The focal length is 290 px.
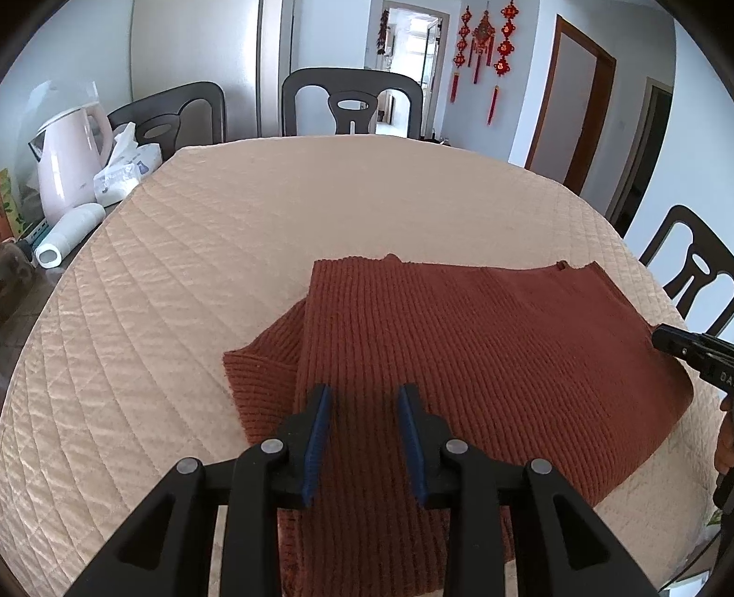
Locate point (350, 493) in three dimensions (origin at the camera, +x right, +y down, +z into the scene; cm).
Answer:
(-0.6, 7.7, 9.5)

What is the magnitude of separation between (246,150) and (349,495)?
0.551 meters

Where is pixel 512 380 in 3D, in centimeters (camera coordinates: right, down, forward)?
(7.8, 4.2, 13.5)

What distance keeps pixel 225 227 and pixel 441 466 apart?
0.272 meters

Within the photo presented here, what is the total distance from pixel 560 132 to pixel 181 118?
2.924 m

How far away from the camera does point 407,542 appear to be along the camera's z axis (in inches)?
3.10

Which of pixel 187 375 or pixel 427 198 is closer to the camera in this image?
pixel 187 375

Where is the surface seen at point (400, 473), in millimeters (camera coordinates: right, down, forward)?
(14, 72, 102)

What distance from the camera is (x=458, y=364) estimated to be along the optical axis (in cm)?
14.2

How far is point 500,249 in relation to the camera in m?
0.269

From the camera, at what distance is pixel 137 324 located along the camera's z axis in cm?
15.9

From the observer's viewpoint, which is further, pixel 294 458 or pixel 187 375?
pixel 187 375

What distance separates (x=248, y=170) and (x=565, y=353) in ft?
1.439

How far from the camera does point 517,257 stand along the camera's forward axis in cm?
26.4

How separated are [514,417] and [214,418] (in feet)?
0.495

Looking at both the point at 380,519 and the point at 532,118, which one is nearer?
the point at 380,519

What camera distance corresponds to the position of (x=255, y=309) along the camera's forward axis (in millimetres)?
181

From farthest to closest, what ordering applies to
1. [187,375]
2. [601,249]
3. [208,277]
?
[601,249], [208,277], [187,375]

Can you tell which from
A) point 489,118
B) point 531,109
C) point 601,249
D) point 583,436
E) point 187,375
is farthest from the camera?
point 489,118

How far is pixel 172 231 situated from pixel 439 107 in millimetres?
3671

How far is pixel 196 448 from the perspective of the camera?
0.361ft

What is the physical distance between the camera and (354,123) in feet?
2.321

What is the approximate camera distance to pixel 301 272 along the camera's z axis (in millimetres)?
213
